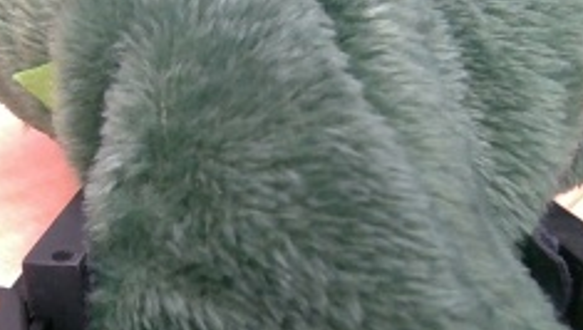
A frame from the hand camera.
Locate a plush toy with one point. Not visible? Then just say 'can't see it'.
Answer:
306,150
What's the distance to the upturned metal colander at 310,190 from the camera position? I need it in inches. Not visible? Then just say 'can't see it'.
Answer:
can't see it
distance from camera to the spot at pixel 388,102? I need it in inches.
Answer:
2.6
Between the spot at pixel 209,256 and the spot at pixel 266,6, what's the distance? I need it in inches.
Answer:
1.2
